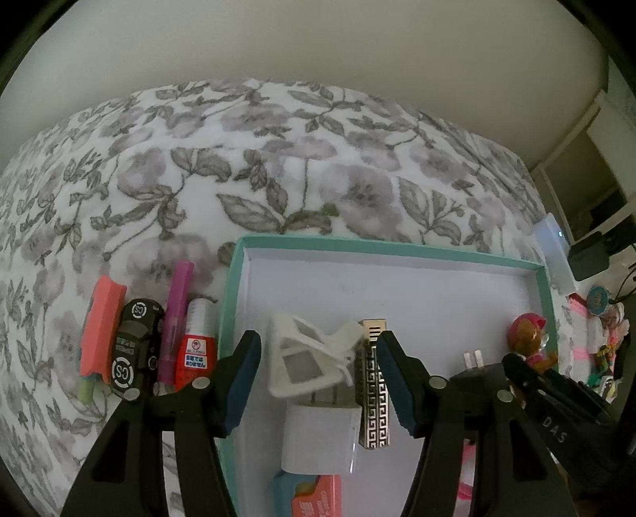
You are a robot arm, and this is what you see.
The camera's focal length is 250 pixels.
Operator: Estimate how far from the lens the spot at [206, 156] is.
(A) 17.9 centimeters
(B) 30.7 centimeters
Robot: (A) 17.9 centimeters
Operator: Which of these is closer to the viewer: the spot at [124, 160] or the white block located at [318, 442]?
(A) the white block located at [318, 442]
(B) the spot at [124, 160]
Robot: (A) the white block located at [318, 442]
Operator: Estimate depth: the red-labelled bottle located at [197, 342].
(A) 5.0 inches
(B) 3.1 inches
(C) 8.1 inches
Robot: (A) 5.0 inches
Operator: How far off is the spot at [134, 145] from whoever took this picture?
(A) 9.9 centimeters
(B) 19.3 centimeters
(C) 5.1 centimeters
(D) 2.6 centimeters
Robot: (B) 19.3 centimeters
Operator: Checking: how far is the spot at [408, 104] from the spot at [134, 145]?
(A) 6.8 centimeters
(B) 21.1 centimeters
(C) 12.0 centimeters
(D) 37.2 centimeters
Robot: (D) 37.2 centimeters
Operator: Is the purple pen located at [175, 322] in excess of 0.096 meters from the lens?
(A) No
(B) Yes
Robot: (B) Yes
